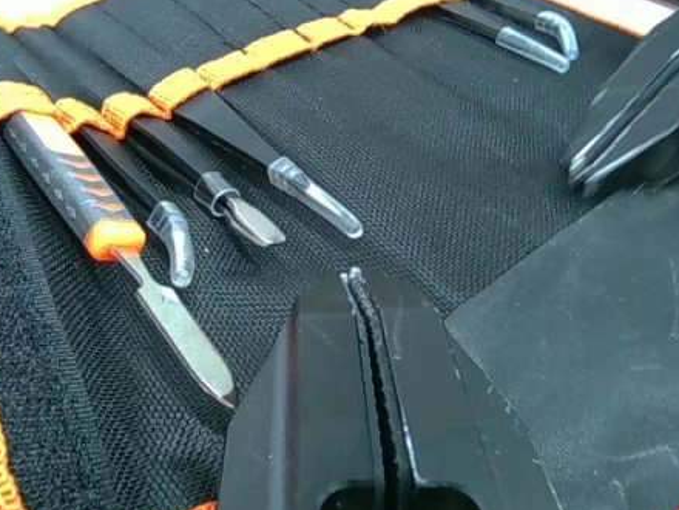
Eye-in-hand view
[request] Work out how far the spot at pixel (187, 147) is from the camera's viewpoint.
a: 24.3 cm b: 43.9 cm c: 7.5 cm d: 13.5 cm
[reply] d
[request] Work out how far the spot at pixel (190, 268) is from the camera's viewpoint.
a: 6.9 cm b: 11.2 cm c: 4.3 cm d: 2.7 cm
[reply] b
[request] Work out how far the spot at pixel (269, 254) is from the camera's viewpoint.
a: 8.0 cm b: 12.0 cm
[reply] b
